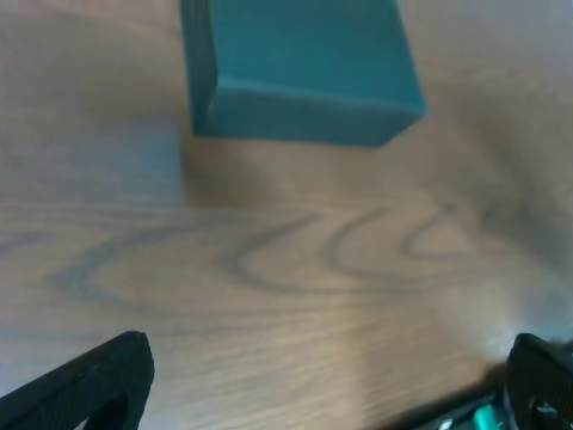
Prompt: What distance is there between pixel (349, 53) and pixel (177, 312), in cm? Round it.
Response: about 26 centimetres

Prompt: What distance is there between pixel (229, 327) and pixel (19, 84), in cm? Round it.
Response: about 24 centimetres

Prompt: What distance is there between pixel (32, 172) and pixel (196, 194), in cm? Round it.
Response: about 11 centimetres

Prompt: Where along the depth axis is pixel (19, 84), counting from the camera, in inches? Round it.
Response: about 12 inches

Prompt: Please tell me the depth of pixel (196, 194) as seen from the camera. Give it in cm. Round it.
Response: about 34 centimetres

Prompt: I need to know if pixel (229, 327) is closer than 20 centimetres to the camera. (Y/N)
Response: N

